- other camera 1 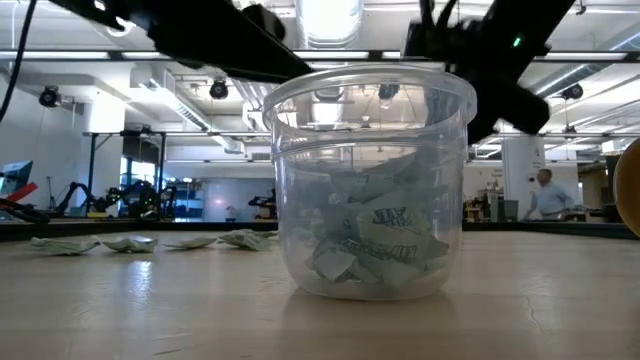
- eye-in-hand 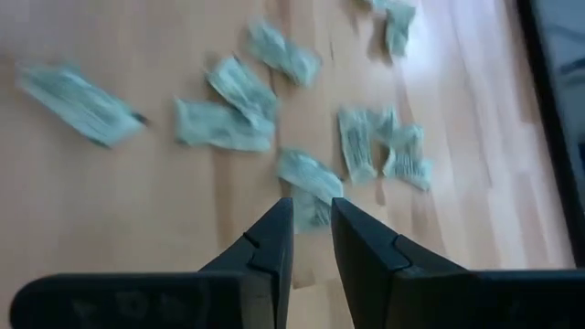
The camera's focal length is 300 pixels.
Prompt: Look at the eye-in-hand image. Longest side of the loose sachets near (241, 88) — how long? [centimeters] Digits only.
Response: 5.0

